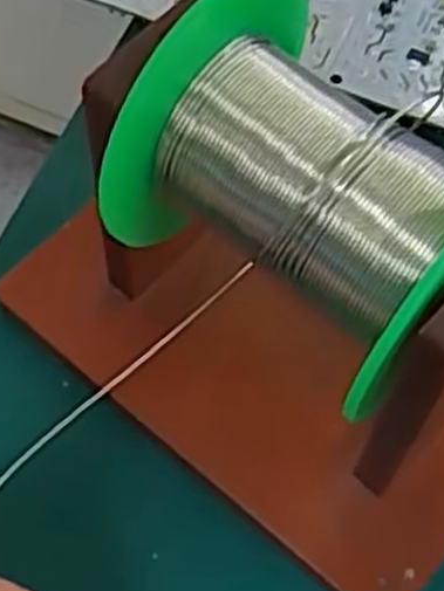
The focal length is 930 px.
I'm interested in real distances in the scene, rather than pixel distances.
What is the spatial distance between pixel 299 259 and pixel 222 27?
0.05 meters

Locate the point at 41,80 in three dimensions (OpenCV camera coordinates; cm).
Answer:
(-19.3, -23.0, 103.8)

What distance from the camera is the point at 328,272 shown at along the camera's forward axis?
19.7 cm

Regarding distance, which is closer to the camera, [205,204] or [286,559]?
[205,204]

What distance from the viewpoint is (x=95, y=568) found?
0.771 ft

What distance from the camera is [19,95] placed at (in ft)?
3.51

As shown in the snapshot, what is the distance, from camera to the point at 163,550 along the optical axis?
235mm

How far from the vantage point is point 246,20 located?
200 mm

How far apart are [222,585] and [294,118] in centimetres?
11.5

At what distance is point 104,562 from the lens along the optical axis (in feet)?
0.77

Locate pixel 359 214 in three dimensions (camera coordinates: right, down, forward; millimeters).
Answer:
(28, -16, 190)

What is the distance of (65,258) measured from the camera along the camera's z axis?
264 millimetres

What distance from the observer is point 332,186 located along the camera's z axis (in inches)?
7.53

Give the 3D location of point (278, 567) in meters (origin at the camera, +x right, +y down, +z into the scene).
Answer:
(0.014, 0.069, 0.231)

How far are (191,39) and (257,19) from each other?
0.02 metres

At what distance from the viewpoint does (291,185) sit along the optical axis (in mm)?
197

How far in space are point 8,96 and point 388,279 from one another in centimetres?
95.9

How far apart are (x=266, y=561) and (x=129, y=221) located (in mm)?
91

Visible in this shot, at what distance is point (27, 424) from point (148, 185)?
81mm
